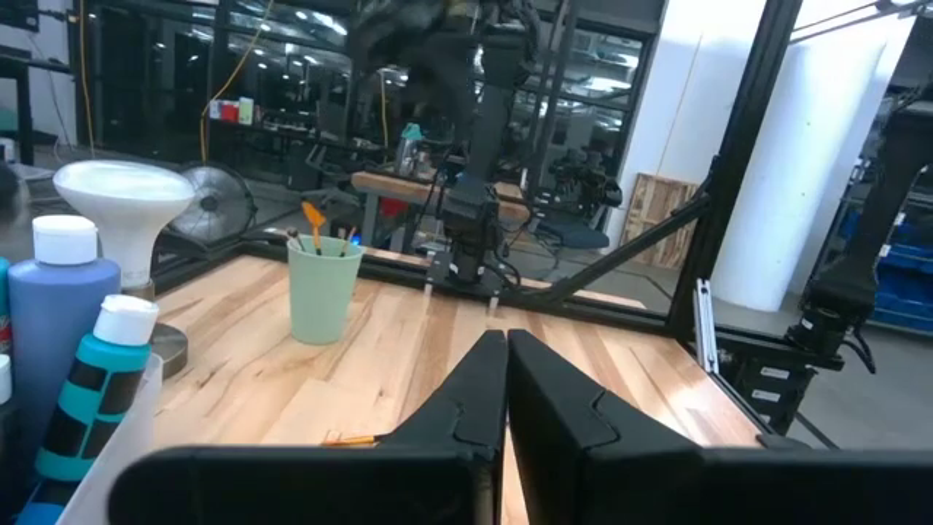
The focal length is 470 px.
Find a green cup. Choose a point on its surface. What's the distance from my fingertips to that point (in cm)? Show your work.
Where the fingertips would meet: at (513, 349), depth ≈ 11.0 cm
Green cup: at (322, 274), depth ≈ 49.3 cm
Forward = object depth - fingertip depth = 49.3 - 11.0 = 38.3 cm
Right of the fingertips ≈ -16.3 cm
Down from the fingertips ≈ -1.1 cm
Distance = √(forward² + right² + down²) = √(38.3² + (-16.3)² + (-1.1)²) = 41.6 cm
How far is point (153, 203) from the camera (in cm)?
36.2
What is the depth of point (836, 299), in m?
0.751
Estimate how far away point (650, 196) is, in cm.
457.7
